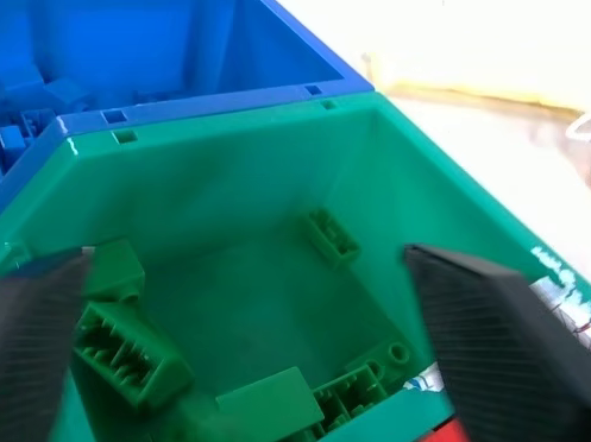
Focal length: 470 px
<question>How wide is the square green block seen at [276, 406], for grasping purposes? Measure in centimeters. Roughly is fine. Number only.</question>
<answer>2</answer>
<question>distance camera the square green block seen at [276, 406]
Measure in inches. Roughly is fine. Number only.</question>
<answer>6</answer>
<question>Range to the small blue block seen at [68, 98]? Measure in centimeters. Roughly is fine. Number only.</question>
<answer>23</answer>
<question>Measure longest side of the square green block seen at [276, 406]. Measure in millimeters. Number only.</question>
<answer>30</answer>
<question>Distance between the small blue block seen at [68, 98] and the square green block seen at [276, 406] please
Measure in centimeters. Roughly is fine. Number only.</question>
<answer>17</answer>
